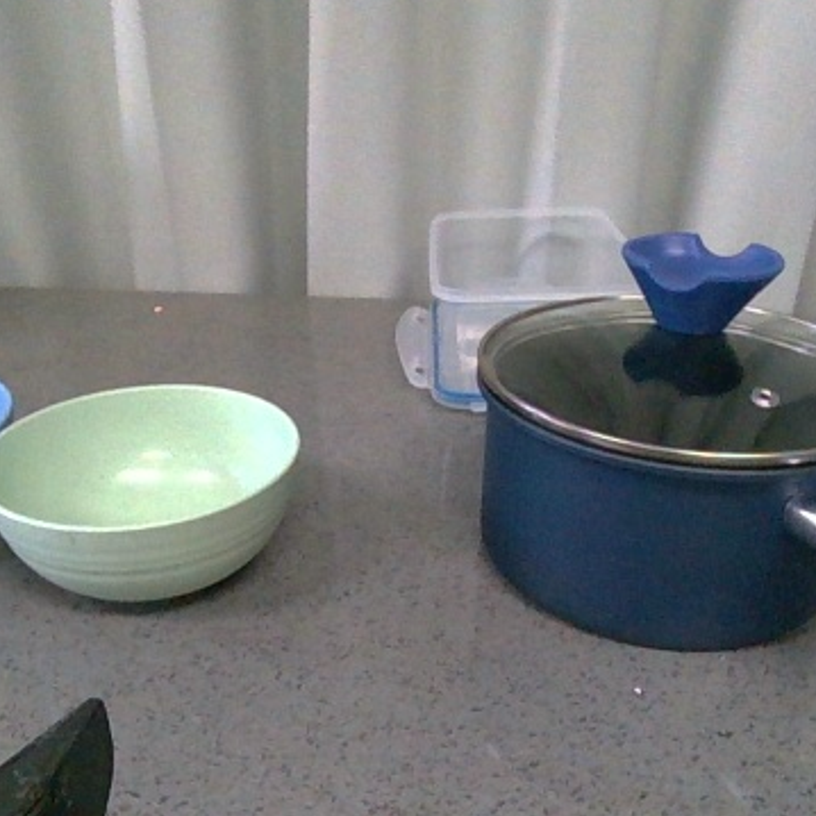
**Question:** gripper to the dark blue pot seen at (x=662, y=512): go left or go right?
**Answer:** Right

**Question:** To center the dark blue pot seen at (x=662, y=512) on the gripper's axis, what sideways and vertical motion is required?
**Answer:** Right by 0.087 metres, down by 0.088 metres

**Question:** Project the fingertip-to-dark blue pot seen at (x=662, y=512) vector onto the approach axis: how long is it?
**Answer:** Roughly 0.205 metres

